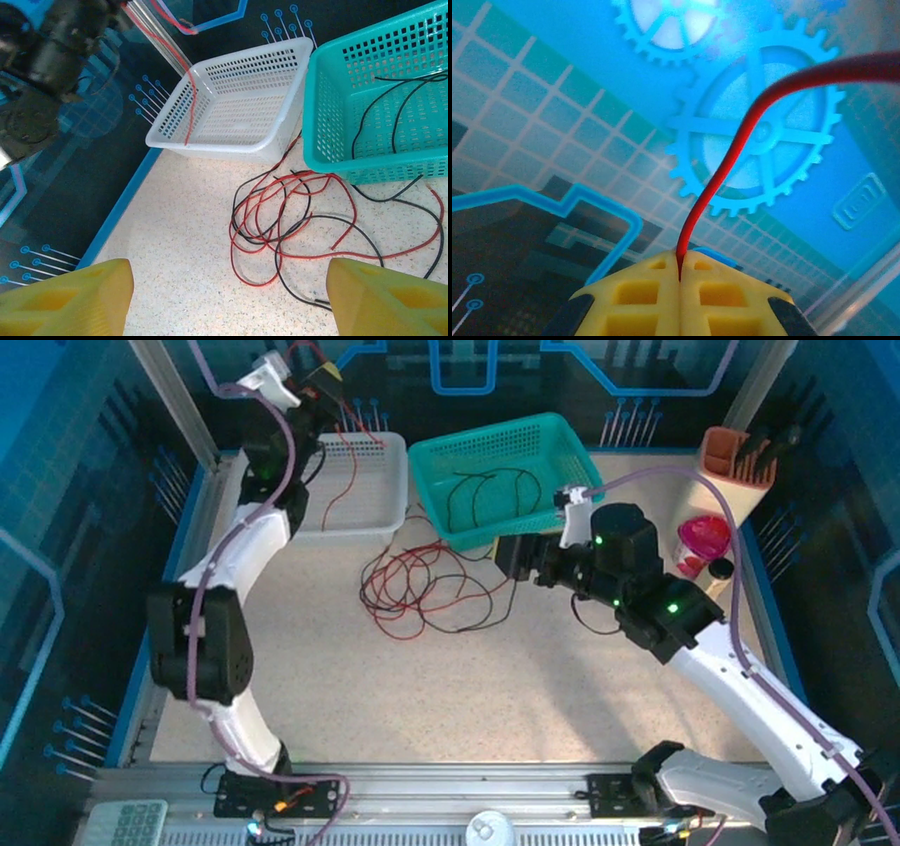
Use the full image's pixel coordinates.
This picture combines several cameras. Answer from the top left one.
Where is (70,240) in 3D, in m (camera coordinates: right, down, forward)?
(-0.400, 0.180, 0.703)

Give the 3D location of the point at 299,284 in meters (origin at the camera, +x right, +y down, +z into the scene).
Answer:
(0.106, 0.160, 0.385)

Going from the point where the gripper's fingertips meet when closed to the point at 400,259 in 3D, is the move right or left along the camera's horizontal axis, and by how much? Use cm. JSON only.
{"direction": "right", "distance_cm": 21.5}

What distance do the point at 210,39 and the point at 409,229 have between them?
0.644 metres

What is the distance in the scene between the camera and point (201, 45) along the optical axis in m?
0.774

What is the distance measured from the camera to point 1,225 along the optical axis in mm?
597

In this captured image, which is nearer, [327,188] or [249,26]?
[327,188]

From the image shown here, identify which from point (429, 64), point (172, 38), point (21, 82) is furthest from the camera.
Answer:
point (172, 38)

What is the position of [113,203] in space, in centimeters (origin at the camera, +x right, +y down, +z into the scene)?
(-31.7, 9.4, 77.4)

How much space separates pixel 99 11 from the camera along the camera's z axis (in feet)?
0.990

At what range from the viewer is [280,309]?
1.251 ft

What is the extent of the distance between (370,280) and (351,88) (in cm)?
49.9

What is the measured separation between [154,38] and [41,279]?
70.4cm

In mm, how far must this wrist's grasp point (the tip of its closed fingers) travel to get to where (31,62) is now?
322

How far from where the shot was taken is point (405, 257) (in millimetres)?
334

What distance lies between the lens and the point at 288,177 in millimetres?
475

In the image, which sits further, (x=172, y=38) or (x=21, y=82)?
(x=172, y=38)

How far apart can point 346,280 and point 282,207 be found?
386 millimetres

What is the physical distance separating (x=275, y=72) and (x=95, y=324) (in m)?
0.601

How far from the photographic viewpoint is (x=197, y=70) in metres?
0.709

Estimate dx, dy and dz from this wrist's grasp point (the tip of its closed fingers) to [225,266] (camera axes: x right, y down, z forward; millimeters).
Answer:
(-1, 129, 372)

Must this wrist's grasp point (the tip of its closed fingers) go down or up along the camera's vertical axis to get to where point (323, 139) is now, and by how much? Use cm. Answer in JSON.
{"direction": "up", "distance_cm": 8.0}

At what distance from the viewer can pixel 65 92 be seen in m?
0.315

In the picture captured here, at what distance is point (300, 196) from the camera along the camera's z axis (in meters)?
0.458

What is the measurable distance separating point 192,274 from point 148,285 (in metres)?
0.111

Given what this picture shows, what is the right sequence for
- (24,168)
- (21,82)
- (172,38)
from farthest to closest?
(172,38), (24,168), (21,82)

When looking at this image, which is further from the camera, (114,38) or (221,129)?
(114,38)
